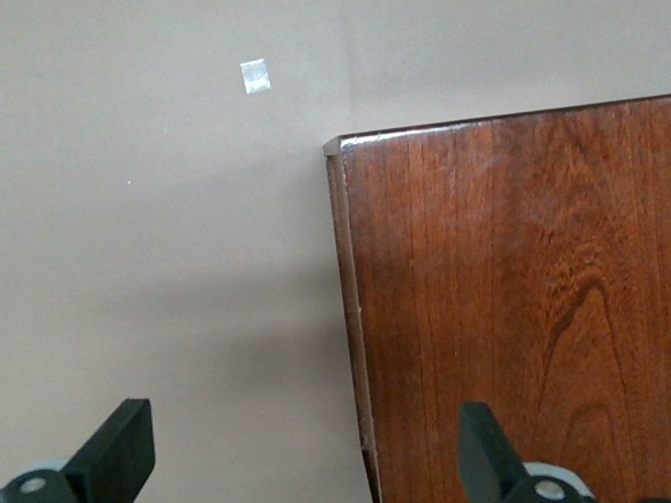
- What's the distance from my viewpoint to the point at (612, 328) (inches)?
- approximately 14.2 inches
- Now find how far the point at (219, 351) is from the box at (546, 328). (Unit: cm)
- approximately 33.7 centimeters
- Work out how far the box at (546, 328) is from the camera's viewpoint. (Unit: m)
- approximately 0.357 meters
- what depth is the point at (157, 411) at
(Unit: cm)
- approximately 56.2 centimeters
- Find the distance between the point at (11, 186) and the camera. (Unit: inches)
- approximately 20.1 inches
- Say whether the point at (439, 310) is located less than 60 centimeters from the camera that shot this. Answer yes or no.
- yes
